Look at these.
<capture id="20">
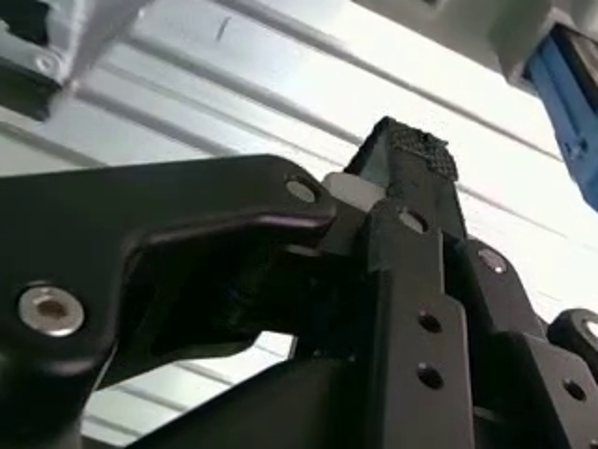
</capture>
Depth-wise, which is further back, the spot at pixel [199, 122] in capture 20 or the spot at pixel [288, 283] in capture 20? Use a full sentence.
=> Measured from the camera, the farther of the spot at pixel [199, 122] in capture 20 and the spot at pixel [288, 283] in capture 20 is the spot at pixel [199, 122] in capture 20.
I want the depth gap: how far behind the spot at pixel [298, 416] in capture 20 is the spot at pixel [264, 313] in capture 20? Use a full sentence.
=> Seen from the camera, the spot at pixel [264, 313] in capture 20 lies further off than the spot at pixel [298, 416] in capture 20 by about 3.0 centimetres.
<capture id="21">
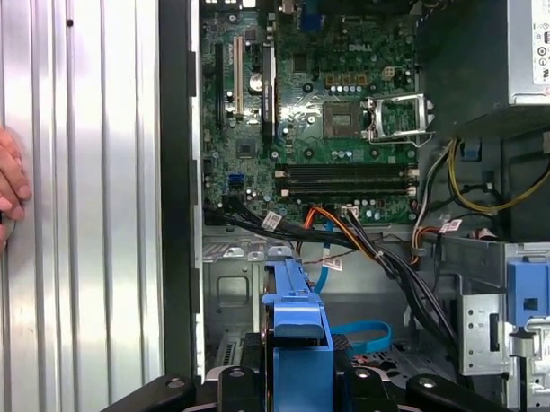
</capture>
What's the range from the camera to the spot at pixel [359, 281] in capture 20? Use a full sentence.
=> In camera coordinates, the spot at pixel [359, 281] in capture 20 has a depth of 10.7 centimetres.
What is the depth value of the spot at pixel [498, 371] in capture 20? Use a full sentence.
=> The depth of the spot at pixel [498, 371] in capture 20 is 10.4 centimetres.
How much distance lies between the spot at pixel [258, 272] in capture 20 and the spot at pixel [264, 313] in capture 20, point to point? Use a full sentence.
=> Between the spot at pixel [258, 272] in capture 20 and the spot at pixel [264, 313] in capture 20, the distance is 0.7 centimetres.
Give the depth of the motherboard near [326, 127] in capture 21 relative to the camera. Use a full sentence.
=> The depth of the motherboard near [326, 127] in capture 21 is 40.8 centimetres.
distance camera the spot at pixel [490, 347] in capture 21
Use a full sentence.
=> By my estimate, the spot at pixel [490, 347] in capture 21 is 26.4 centimetres from the camera.
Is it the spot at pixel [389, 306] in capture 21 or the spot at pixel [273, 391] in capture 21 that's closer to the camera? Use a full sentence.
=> Between the spot at pixel [389, 306] in capture 21 and the spot at pixel [273, 391] in capture 21, the lens is nearest to the spot at pixel [273, 391] in capture 21.
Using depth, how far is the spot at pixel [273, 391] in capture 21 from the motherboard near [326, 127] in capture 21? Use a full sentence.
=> From the spot at pixel [273, 391] in capture 21 to the motherboard near [326, 127] in capture 21 it is 32.7 centimetres.
